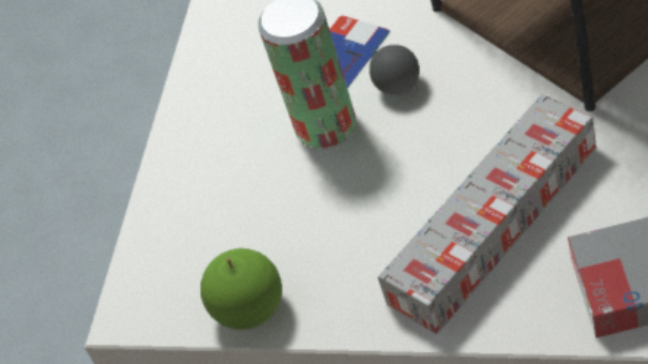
* **distance between the ball seen at column 394, row 69 and the can seen at column 307, row 70:** 10 cm
* **the ball seen at column 394, row 69 depth value:** 128 cm
* **camera depth of the box seen at column 637, row 274:** 111 cm
* **distance from camera to the spot at pixel column 587, row 79:** 123 cm
* **the can seen at column 307, row 70 depth:** 122 cm
* **the spot at pixel column 416, row 269 distance from viewpoint:** 115 cm
